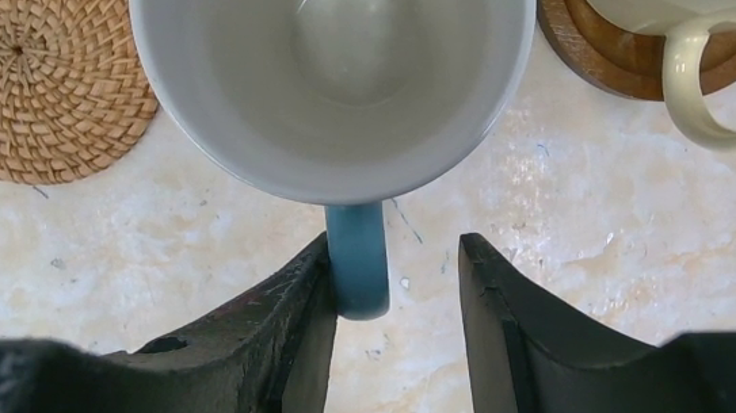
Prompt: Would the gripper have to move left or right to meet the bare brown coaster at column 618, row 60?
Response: right

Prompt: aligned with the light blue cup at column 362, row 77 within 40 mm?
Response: yep

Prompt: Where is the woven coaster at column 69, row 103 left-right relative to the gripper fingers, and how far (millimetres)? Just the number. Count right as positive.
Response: -132

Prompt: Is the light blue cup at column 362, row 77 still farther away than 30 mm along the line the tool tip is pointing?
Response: yep

